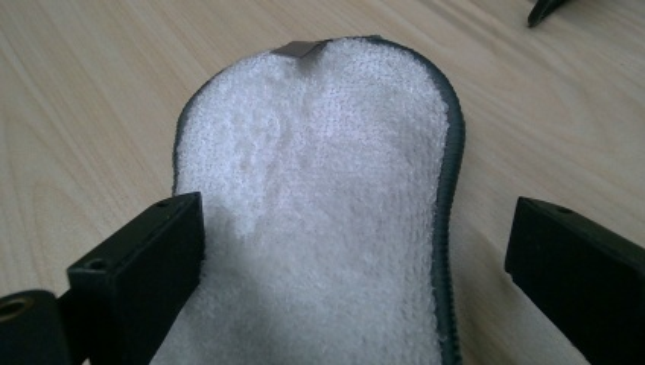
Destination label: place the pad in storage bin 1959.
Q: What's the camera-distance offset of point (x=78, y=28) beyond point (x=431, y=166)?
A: 5.4cm
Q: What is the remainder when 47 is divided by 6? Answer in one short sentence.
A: The remainder is 5.
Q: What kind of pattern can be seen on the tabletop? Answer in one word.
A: Woodgrain
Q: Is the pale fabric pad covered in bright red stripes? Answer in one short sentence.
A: No, the pad has no red stripes.
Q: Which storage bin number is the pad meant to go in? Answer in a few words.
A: Bin 1959
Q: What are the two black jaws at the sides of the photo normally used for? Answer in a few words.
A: Gripping and holding objects
